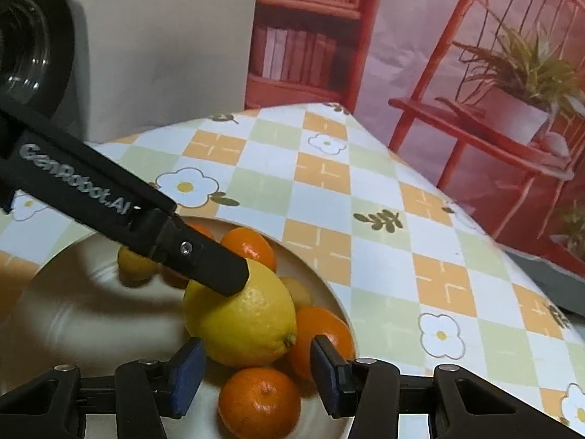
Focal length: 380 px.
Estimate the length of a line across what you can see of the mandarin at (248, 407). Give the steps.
Physical size ≈ 4.1 cm
Opposite edges: (217, 407), (301, 407)
Apparent size = 301 - 217 = 84 px
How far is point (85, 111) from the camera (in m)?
1.18
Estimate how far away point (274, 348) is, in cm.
17.8
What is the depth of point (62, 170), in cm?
10.2
